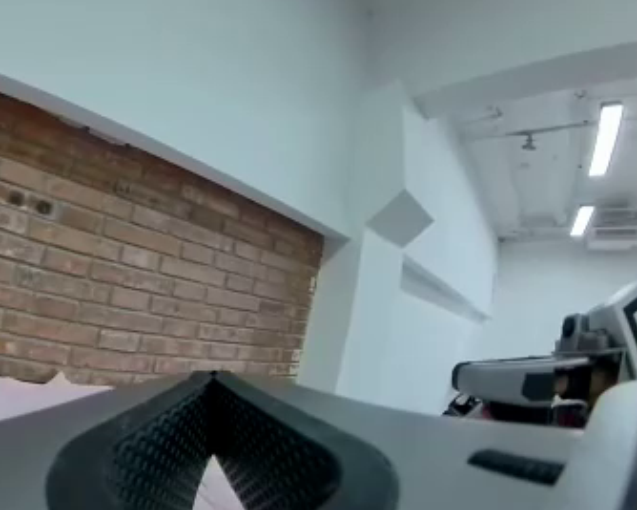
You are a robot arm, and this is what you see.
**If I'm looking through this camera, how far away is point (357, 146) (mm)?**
1301 mm

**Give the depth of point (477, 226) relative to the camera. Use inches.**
142.1 in

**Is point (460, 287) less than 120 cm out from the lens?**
No

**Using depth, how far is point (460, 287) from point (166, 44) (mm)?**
2937 mm

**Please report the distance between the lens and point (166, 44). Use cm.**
56.1 cm

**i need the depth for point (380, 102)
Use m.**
1.283 m

